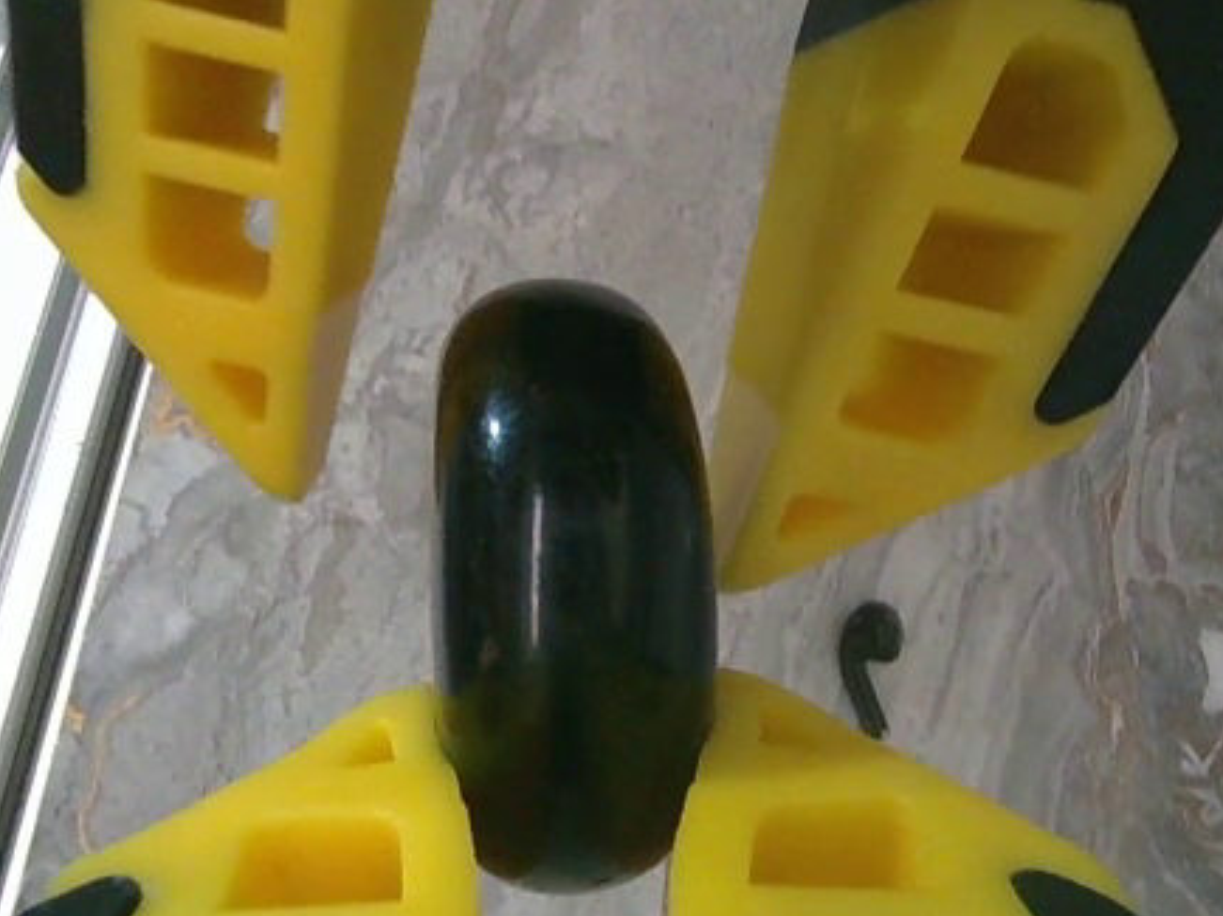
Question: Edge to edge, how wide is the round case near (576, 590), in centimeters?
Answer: 2.0 centimeters.

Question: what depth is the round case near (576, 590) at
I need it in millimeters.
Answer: 73 millimeters.

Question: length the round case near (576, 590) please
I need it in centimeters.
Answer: 4.5 centimeters.

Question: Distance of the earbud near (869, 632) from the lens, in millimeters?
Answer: 278 millimeters.

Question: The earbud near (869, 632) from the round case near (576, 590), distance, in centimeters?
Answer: 22.7 centimeters.

